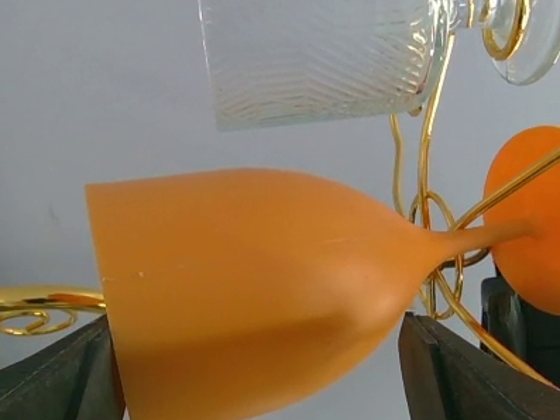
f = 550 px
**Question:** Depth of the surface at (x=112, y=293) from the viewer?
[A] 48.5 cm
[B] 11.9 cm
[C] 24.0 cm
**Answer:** B

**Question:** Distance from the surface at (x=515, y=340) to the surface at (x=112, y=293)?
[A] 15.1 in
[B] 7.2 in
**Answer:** B

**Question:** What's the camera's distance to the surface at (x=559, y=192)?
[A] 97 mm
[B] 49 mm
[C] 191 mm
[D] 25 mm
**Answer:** C

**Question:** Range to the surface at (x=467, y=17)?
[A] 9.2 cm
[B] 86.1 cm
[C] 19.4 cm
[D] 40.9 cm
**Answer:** C

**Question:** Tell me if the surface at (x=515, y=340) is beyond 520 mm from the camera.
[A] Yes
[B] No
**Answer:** B

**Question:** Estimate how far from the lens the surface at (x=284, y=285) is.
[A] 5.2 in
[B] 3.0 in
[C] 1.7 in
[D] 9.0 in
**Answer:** A

